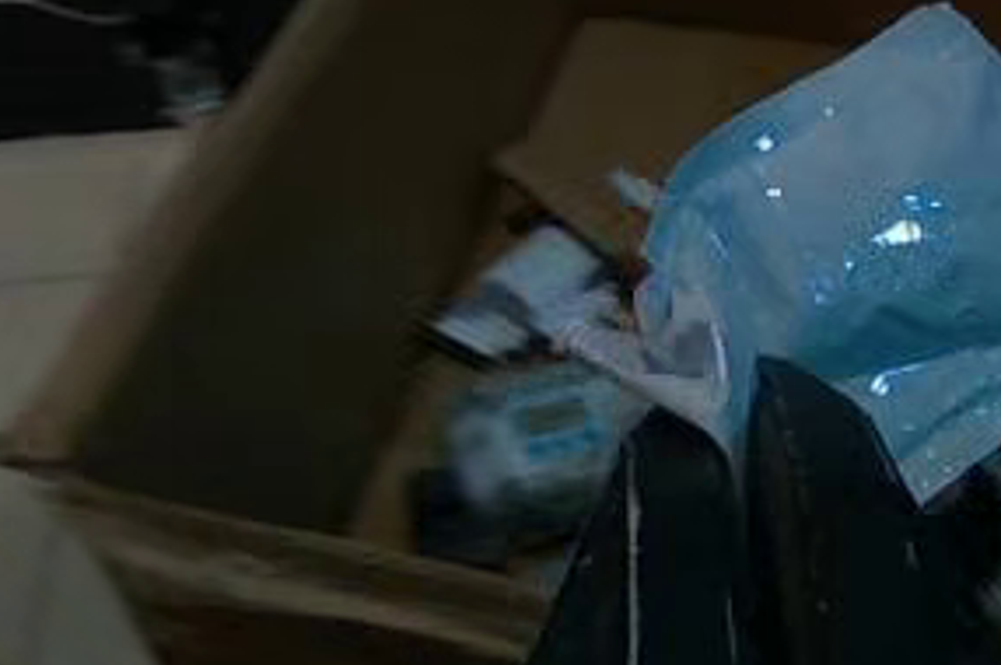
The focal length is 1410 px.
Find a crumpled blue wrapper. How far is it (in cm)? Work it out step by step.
Position in the image: (904, 246)
Edges: (731, 118), (973, 465)
Apparent size = √((973 − 731)² + (465 − 118)²) = 423 px
Physical size ≈ 4.1 cm
Distance = focal length × physical size ÷ apparent size = 1410 × 4.1 ÷ 423 = 13.7 cm
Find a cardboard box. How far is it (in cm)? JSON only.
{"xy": [306, 145], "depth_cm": 45.3}
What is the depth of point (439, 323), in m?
0.58
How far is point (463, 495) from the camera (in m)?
0.51
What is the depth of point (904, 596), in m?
0.08
